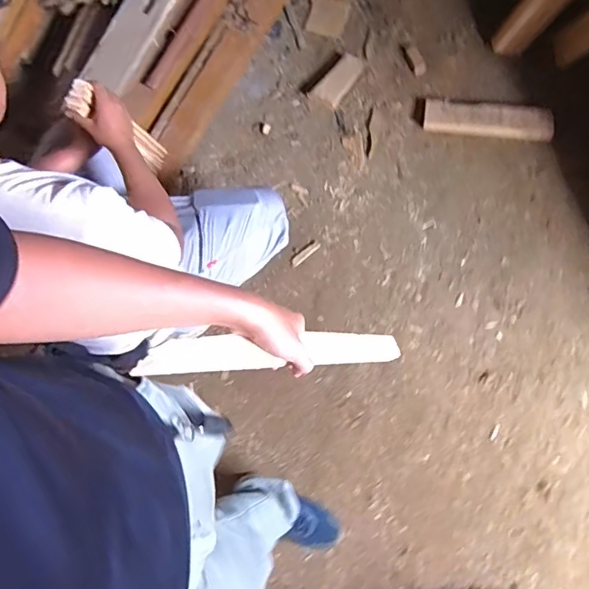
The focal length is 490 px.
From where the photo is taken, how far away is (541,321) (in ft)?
4.721

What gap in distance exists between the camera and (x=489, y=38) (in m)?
1.663

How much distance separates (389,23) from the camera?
1.729 m

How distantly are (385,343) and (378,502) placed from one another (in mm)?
752

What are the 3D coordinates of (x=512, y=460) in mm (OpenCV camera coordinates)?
(599, 456, 1329)

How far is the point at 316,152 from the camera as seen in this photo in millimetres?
1640

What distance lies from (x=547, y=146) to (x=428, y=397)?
0.922 meters

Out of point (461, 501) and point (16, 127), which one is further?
point (16, 127)

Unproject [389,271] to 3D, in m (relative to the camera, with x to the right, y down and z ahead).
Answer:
(0.293, -0.071, 1.511)

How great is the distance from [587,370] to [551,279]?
0.286 m

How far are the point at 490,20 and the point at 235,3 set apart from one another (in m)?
0.852

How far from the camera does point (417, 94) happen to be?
5.419ft

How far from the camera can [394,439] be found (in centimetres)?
136.2

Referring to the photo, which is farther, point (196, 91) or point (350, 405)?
point (196, 91)

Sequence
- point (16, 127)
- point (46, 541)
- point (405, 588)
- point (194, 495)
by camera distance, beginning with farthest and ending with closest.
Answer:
point (16, 127)
point (405, 588)
point (194, 495)
point (46, 541)

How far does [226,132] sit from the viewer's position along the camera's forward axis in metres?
1.678

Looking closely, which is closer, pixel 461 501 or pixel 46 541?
pixel 46 541

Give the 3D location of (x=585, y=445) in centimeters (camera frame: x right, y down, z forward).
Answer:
(81.4, 42.3, 134.1)

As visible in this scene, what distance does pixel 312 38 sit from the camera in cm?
175.2

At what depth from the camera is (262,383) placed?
1.438 metres

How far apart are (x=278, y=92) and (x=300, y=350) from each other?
137.2cm

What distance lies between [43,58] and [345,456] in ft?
5.409

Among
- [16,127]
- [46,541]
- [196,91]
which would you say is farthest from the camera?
[16,127]
